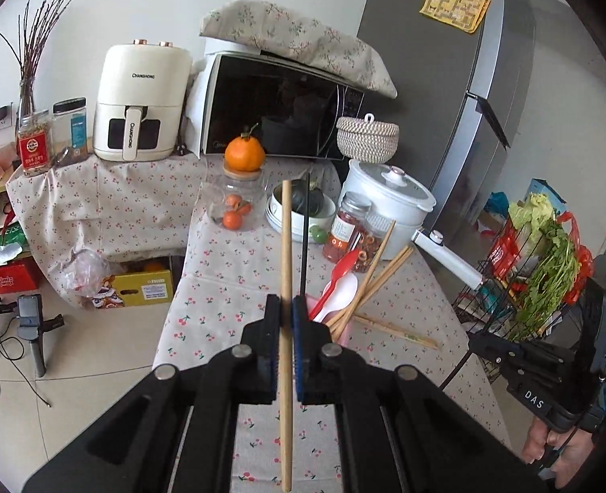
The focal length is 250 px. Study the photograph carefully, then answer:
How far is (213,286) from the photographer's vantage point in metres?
0.386

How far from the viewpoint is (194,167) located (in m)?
0.556

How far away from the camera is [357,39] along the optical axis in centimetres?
48.3

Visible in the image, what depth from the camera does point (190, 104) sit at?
0.498 m

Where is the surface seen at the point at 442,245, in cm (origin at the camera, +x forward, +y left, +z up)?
(51.9, -33.2, 0.1)

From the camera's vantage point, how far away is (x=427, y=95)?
62.2cm

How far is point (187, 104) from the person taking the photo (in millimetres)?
511

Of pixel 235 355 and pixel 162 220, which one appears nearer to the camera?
pixel 235 355

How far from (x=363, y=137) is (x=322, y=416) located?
0.561 m

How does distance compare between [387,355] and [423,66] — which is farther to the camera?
[423,66]

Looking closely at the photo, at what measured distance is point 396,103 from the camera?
2.392 feet

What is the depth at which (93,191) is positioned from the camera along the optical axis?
40.6 cm

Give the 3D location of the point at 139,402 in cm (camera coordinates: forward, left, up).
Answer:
(4.6, 4.3, -4.3)

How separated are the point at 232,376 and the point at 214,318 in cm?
30.6

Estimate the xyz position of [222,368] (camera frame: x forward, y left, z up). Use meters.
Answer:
(0.065, 0.024, -0.037)

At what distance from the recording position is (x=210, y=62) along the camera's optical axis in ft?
1.320

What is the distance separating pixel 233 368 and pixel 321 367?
28 mm

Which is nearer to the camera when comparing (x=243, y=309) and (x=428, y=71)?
(x=243, y=309)

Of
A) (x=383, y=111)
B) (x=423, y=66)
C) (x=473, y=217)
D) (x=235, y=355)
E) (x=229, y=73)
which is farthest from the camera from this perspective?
(x=473, y=217)

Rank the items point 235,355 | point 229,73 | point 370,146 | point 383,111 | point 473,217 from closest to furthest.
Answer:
point 235,355 < point 229,73 < point 370,146 < point 383,111 < point 473,217

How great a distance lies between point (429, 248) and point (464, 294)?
0.276 metres

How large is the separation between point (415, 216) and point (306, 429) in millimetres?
454

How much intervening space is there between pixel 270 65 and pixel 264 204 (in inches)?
13.13
